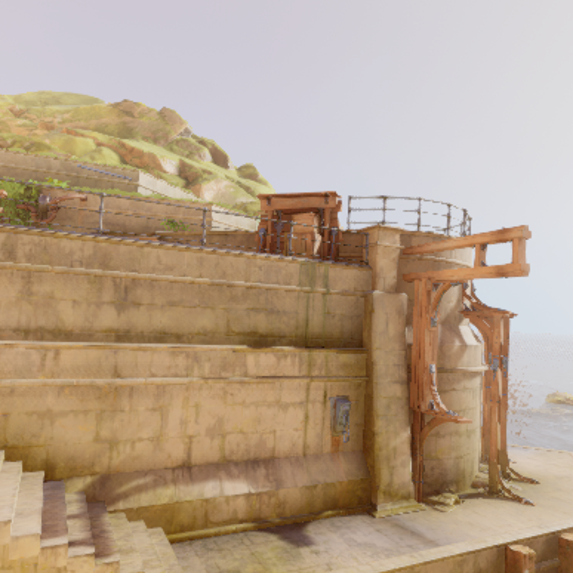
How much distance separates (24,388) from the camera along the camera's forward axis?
338 inches

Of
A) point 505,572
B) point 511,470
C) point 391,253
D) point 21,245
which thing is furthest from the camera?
point 511,470

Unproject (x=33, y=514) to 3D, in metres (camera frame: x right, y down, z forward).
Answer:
(-3.69, 3.33, 6.84)

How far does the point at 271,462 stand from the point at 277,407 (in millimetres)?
1220

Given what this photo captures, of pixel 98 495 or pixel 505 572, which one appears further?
pixel 505 572

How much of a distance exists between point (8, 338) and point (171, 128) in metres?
23.7

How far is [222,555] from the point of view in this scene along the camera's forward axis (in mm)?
8758

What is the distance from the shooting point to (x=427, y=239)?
1313 centimetres

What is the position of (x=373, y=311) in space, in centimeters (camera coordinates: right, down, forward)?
(220, 65, 1190)

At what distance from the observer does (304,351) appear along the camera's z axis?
11157mm

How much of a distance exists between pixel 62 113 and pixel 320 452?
26415 millimetres

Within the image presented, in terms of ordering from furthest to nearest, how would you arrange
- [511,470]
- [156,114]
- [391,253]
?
1. [156,114]
2. [511,470]
3. [391,253]

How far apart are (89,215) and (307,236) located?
8124 millimetres

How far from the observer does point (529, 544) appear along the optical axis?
10.3 m

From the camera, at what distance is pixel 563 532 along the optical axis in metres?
10.8

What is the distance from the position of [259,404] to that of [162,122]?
24.1 m

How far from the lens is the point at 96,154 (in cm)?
2453

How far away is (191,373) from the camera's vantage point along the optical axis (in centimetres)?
997

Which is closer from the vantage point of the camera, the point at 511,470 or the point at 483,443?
the point at 511,470

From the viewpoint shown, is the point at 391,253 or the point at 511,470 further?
the point at 511,470

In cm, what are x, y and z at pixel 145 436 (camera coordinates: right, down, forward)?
(-284, 303, 950)

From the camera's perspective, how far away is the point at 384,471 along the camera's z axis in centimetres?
1131

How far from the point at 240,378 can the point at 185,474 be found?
225 centimetres
